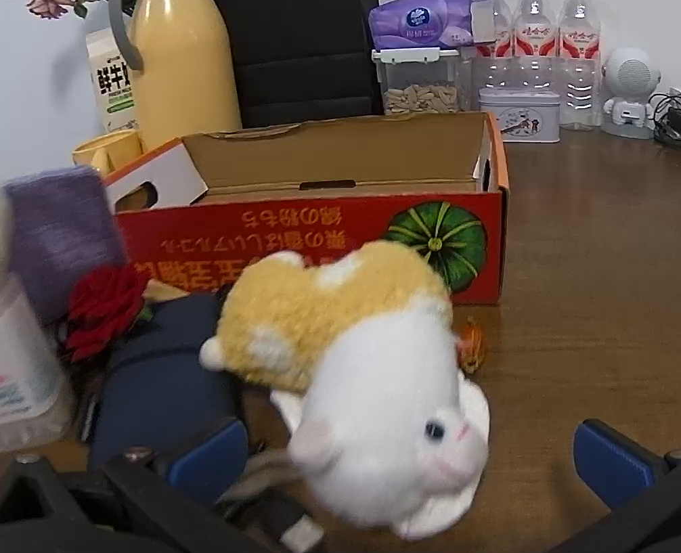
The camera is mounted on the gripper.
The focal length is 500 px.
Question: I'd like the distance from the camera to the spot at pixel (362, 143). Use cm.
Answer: 47.9

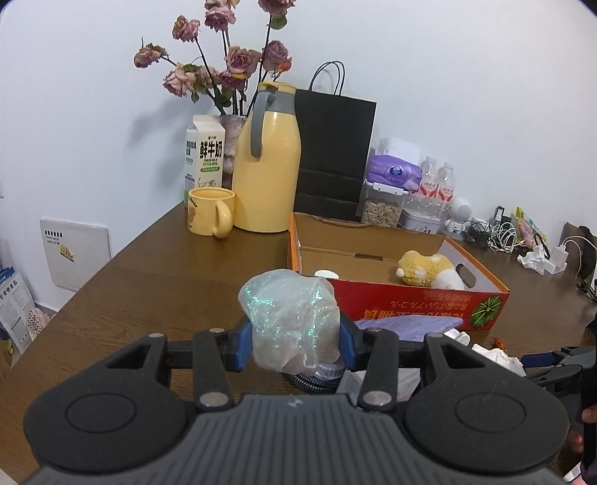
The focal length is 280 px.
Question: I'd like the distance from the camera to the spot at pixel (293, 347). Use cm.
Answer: 12.5

